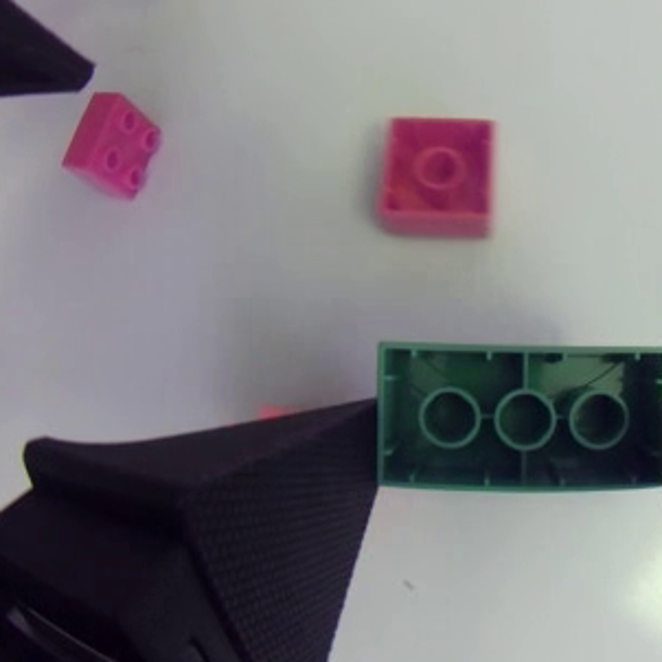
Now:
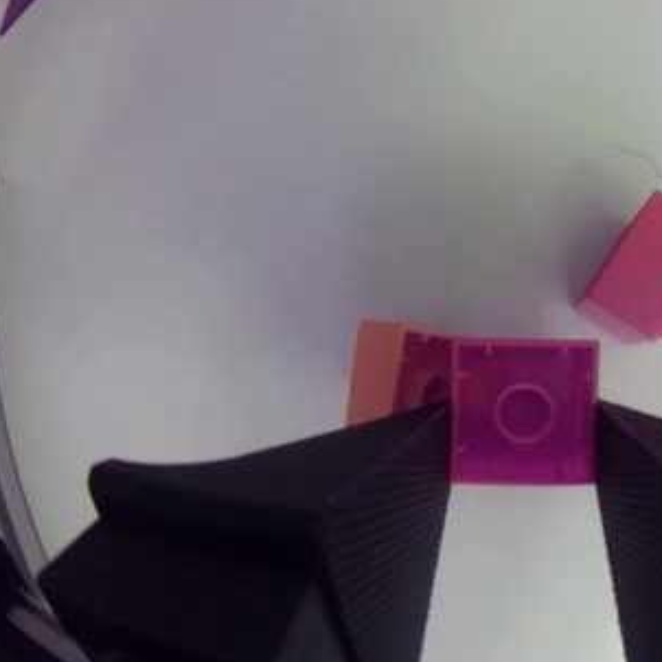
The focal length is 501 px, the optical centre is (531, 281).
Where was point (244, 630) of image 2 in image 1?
on the gripper
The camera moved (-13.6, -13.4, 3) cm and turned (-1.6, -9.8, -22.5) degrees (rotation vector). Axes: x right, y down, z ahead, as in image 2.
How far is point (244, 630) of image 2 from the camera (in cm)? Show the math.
Same point in image 1: it moves with the camera, so can't triangulate
Depth: about 3.0 cm
